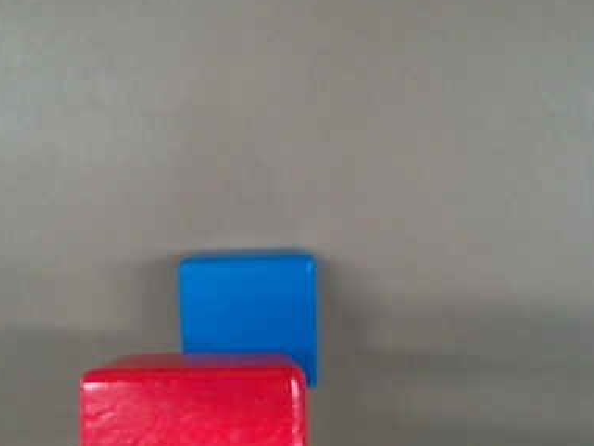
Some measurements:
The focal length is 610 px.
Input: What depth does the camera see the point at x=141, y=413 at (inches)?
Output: 5.1 inches
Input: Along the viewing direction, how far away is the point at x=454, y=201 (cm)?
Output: 26.9 centimetres
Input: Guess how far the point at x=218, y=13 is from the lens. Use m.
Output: 0.262 metres
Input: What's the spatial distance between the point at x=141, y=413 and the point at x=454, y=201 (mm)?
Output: 181 millimetres
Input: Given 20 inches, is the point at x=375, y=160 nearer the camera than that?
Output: yep
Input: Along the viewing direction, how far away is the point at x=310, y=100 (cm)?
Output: 26.5 centimetres
